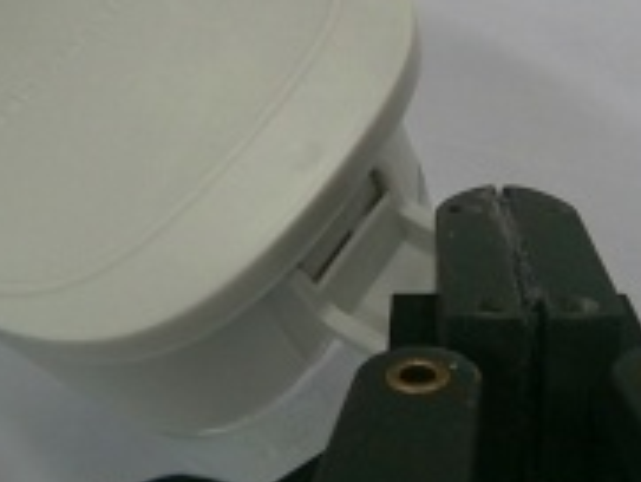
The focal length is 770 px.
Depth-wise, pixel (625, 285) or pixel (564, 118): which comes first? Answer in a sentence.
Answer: Of pixel (564, 118) and pixel (625, 285), the one nearer the lens is pixel (625, 285).
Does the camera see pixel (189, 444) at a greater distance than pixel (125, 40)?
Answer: Yes
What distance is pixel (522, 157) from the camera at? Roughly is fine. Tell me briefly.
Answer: The camera is separated from pixel (522, 157) by 22 cm.
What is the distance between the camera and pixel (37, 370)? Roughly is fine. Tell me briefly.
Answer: By my estimate, pixel (37, 370) is 23 cm from the camera.
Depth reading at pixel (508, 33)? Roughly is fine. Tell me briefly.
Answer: Pixel (508, 33) sits 25 cm from the camera.
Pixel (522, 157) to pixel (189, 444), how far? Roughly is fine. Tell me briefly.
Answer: Going straight from pixel (522, 157) to pixel (189, 444) covers 12 cm.
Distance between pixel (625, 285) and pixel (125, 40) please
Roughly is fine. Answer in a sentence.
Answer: Taking depth into account, pixel (625, 285) and pixel (125, 40) are 14 cm apart.
